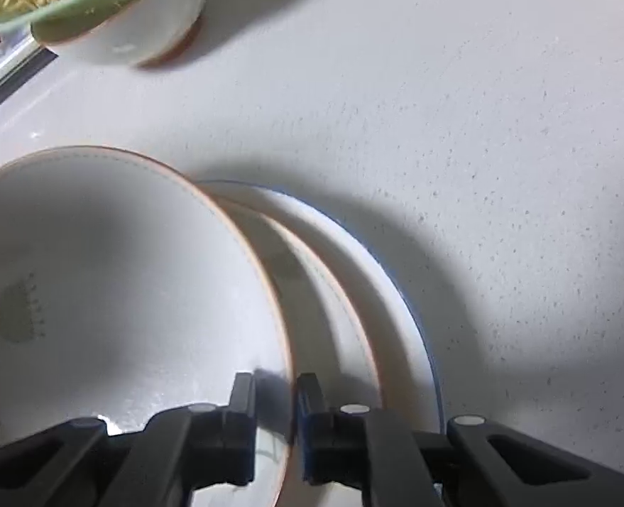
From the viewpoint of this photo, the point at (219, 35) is 287 mm away.
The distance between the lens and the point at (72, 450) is 74 mm.
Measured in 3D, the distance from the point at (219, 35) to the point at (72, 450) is 267 mm.
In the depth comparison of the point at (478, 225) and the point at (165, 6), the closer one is the point at (478, 225).
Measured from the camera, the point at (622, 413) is 156 mm away.
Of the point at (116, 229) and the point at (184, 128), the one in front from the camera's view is the point at (116, 229).
